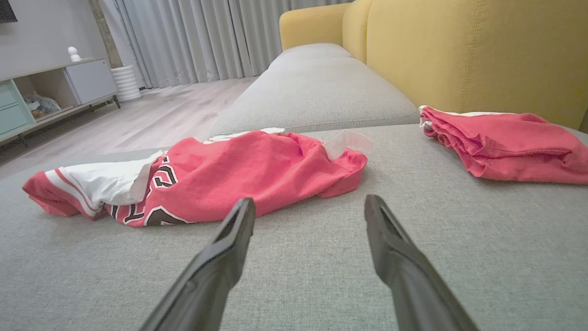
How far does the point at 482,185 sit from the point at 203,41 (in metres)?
4.001

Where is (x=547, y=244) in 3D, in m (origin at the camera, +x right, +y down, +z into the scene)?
(0.195, 0.060, 0.192)

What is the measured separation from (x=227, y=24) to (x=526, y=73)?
3672 millimetres

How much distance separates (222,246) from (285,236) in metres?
0.160

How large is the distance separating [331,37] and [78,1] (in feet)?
8.805

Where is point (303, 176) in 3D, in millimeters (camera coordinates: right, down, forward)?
(10, 11, 269)

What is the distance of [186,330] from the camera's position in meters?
0.062

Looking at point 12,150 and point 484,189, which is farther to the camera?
point 12,150

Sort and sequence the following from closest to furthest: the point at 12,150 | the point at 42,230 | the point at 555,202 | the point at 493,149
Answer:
the point at 555,202
the point at 493,149
the point at 42,230
the point at 12,150

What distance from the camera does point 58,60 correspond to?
8.785 feet

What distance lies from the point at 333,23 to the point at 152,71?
8.519ft

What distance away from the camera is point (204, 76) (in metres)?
3.846

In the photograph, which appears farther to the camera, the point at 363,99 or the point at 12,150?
the point at 12,150

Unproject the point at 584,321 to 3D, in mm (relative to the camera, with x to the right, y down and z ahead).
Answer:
(175, 93, 140)

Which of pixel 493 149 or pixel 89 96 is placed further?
pixel 89 96

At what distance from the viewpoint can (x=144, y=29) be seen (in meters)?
3.639

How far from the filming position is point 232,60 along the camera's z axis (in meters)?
3.748

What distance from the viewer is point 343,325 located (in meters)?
0.169

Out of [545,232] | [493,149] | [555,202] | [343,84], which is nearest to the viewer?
[545,232]

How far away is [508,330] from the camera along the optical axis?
0.147m

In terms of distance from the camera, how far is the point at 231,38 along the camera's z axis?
3630 millimetres

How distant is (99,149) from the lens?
5.999ft

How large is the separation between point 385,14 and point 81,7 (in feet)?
11.113
